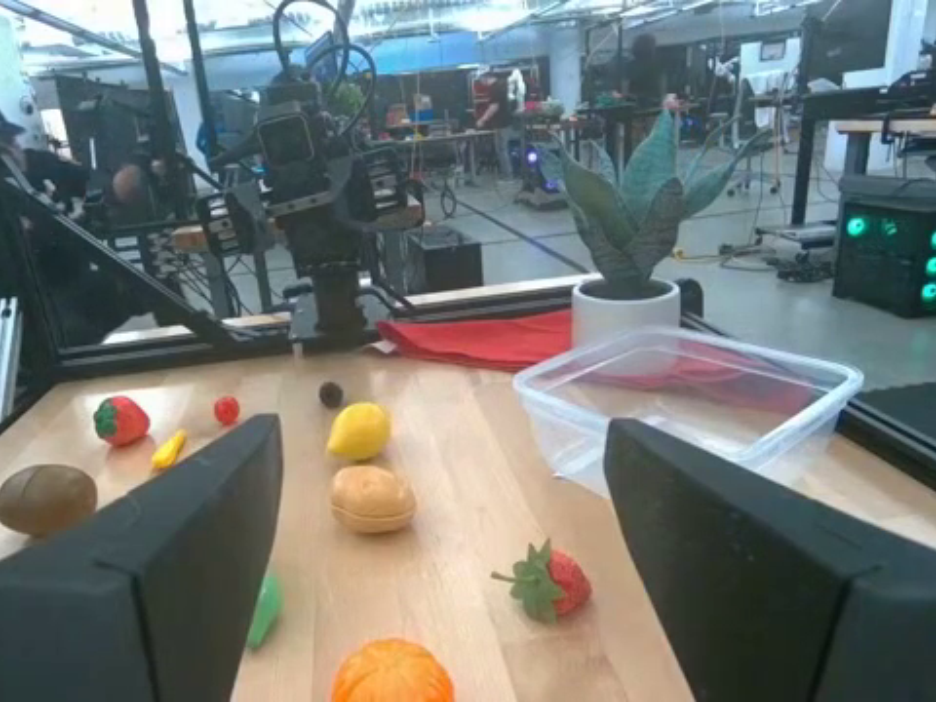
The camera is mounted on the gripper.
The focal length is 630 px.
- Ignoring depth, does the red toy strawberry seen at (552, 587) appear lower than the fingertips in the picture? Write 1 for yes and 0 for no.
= 1
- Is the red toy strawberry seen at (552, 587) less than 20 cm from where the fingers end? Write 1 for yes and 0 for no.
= 0
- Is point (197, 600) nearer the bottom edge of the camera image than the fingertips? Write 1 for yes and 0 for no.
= 1
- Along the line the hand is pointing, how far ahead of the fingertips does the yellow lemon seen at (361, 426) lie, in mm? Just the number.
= 339
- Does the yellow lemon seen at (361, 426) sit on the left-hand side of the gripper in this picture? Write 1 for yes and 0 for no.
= 1
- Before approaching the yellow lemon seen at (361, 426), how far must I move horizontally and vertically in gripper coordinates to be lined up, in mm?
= left: 35, down: 175
